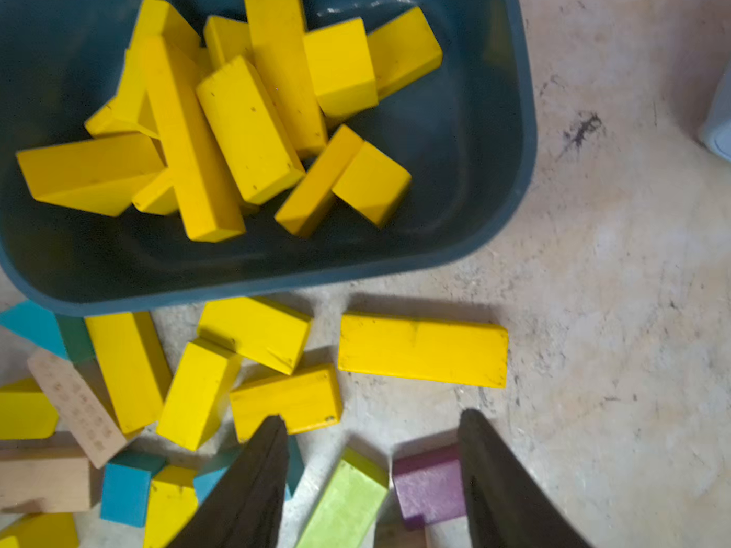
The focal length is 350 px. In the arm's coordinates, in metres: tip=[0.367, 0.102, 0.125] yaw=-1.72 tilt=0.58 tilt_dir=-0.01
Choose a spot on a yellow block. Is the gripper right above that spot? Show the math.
Yellow block: pixel (388, 344)
Where the gripper would land: (386, 364)
Offset right in the picture ~ 0.000 m
Offset up in the picture ~ 0.010 m
Picture right, in the arm's axes = (cos(yaw), sin(yaw)) = (cos(-1.72), sin(-1.72)) = (-0.149, -0.989)
Picture up, in the arm's axes = (-sin(yaw), cos(yaw)) = (0.989, -0.149)
Move = offset right * picture right + offset up * picture up = 0.000 * (-0.149, -0.989) + 0.010 * (0.989, -0.149) = (0.010, -0.001) m
Target = tip + move = (0.367, 0.102) + (0.010, -0.001) = (0.377, 0.101) m
Distance to move = sqrt(0.010**2 + (-0.001)**2) = 0.010 m
Lined up (within 0.02 m)? 0.010 < 0.02, so yes
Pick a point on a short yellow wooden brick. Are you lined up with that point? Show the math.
Short yellow wooden brick: pixel (196, 403)
Where the gripper would land: (386, 364)
Offset right in the picture ~ -0.102 m
Offset up in the picture ~ -0.020 m
Picture right, in the arm's axes = (cos(yaw), sin(yaw)) = (cos(-1.72), sin(-1.72)) = (-0.149, -0.989)
Picture up, in the arm's axes = (-sin(yaw), cos(yaw)) = (0.989, -0.149)
Move = offset right * picture right + offset up * picture up = -0.102 * (-0.149, -0.989) + (-0.020) * (0.989, -0.149) = (-0.005, 0.104) m
Target = tip + move = (0.367, 0.102) + (-0.005, 0.104) = (0.362, 0.206) m
Distance to move = sqrt((-0.005)**2 + 0.104**2) = 0.104 m
Lined up (within 0.02 m)? 0.104 >= 0.02, so no
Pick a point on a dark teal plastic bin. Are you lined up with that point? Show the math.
Dark teal plastic bin: pixel (88, 264)
Where the gripper would land: (386, 364)
Offset right in the picture ~ -0.158 m
Offset up in the picture ~ 0.048 m
Picture right, in the arm's axes = (cos(yaw), sin(yaw)) = (cos(-1.72), sin(-1.72)) = (-0.149, -0.989)
Picture up, in the arm's axes = (-sin(yaw), cos(yaw)) = (0.989, -0.149)
Move = offset right * picture right + offset up * picture up = -0.158 * (-0.149, -0.989) + 0.048 * (0.989, -0.149) = (0.071, 0.149) m
Target = tip + move = (0.367, 0.102) + (0.071, 0.149) = (0.438, 0.251) m
Distance to move = sqrt(0.071**2 + 0.149**2) = 0.165 m
Lined up (within 0.02 m)? 0.165 >= 0.02, so no
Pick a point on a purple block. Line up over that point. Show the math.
Purple block: pixel (426, 475)
Where the gripper would land: (386, 364)
Offset right in the picture ~ 0.021 m
Offset up in the picture ~ -0.054 m
Picture right, in the arm's axes = (cos(yaw), sin(yaw)) = (cos(-1.72), sin(-1.72)) = (-0.149, -0.989)
Picture up, in the arm's axes = (-sin(yaw), cos(yaw)) = (0.989, -0.149)
Move = offset right * picture right + offset up * picture up = 0.021 * (-0.149, -0.989) + (-0.054) * (0.989, -0.149) = (-0.057, -0.013) m
Target = tip + move = (0.367, 0.102) + (-0.057, -0.013) = (0.310, 0.089) m
Distance to move = sqrt((-0.057)**2 + (-0.013)**2) = 0.058 m
Lined up to begin with (within 0.02 m)? 0.058 >= 0.02, so no
